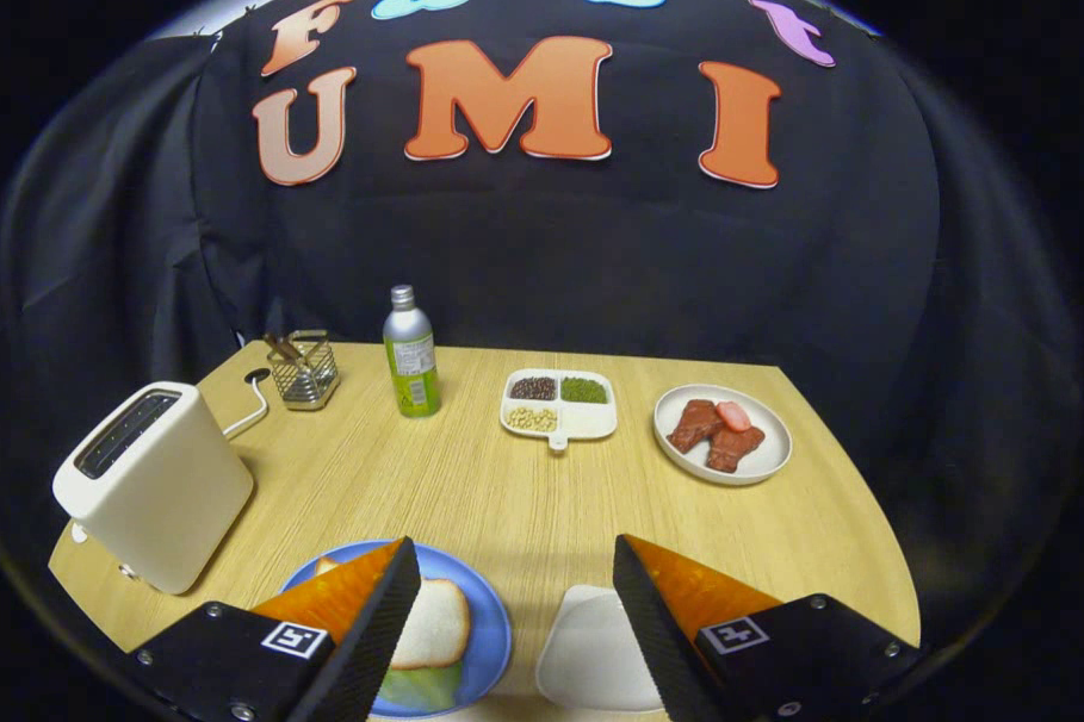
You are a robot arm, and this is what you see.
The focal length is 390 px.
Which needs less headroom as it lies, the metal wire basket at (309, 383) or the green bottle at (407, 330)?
the metal wire basket

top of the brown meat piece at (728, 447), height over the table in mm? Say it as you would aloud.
twenty-five millimetres

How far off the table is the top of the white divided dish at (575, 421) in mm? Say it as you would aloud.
seventeen millimetres

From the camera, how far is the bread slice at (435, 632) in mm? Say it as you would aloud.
two hundred thirty-five millimetres

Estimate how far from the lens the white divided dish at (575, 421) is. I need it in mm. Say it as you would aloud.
five hundred twenty millimetres

